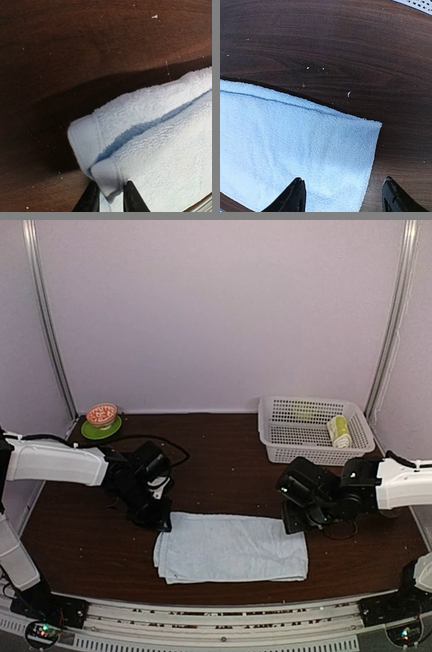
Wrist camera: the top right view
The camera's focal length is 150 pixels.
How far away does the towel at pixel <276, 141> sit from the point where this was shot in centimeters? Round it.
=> 17
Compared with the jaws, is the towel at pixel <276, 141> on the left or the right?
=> left
